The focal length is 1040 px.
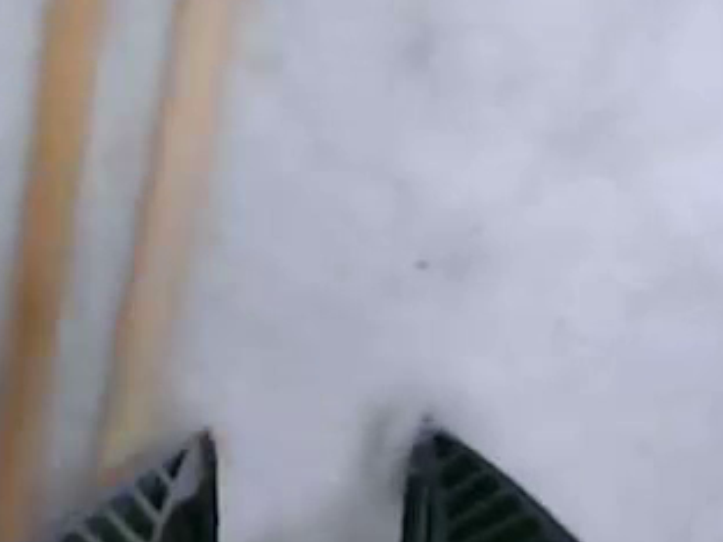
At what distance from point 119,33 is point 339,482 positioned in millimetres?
61

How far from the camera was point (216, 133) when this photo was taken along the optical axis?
0.114 m

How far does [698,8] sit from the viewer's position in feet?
0.359

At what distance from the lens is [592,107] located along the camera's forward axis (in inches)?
4.46

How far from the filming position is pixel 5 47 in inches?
4.34

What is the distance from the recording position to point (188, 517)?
4.48 inches

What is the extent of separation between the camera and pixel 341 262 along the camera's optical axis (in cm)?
12.0

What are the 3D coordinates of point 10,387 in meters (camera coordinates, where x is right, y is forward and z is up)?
(-0.043, 0.125, -0.014)

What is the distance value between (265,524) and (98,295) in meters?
0.037

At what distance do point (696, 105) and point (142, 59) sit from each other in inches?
2.31

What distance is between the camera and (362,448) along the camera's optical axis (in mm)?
129

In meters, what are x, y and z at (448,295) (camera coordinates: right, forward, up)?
(0.010, 0.121, -0.003)

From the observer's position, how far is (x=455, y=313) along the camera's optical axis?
0.401ft

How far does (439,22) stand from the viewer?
0.360 feet

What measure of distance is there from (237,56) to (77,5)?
17 millimetres

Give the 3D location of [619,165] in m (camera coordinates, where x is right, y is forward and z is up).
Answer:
(0.028, 0.116, 0.011)

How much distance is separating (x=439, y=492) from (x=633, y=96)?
1.84 inches
